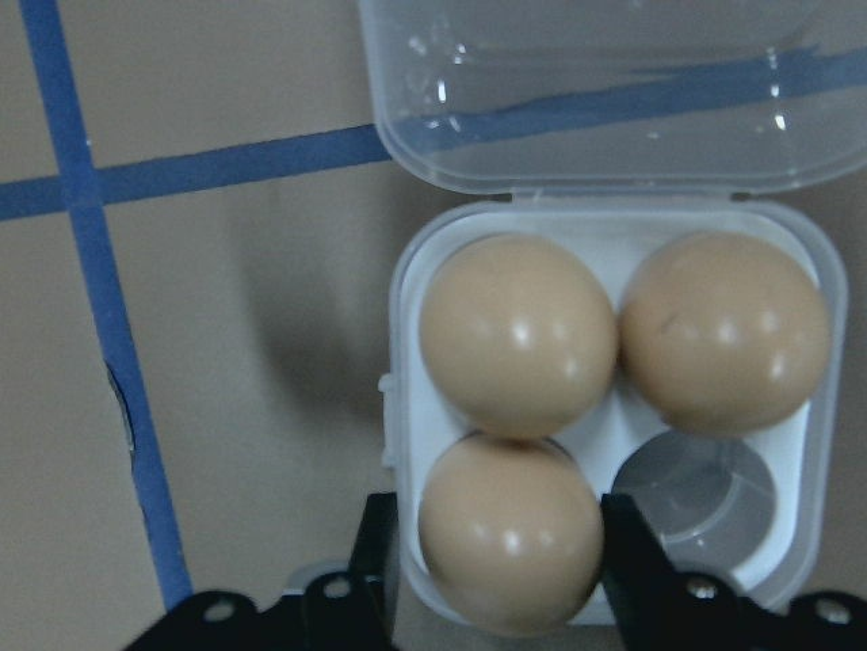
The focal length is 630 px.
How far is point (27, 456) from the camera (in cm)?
18.7
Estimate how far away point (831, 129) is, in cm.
16.7
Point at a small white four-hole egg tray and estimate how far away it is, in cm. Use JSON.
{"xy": [612, 233], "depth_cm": 13.9}
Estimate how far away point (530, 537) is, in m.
0.128
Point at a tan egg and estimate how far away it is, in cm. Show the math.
Position in the image: (510, 518)
Edge pixels: (419, 527), (602, 546)
Size in the image = √((602 − 419)² + (546 − 527)²) = 184 px
Real size ≈ 4.0 cm
Distance = focal length × real size ÷ size in the image = 630 × 4.0 ÷ 184 = 13.7 cm
